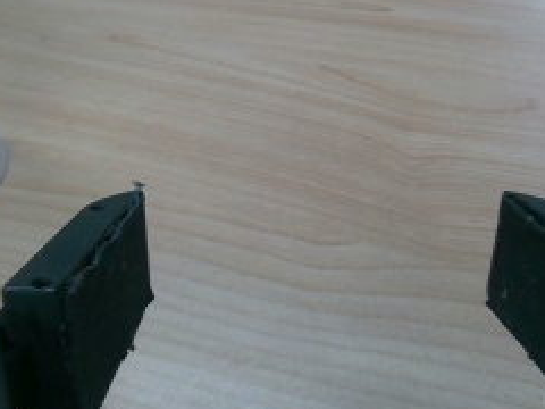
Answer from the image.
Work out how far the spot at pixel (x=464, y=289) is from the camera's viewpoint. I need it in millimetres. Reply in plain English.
I'd estimate 168 mm.
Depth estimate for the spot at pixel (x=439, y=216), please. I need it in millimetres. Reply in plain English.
That's 185 mm.
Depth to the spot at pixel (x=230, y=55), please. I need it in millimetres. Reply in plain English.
It's about 249 mm away.
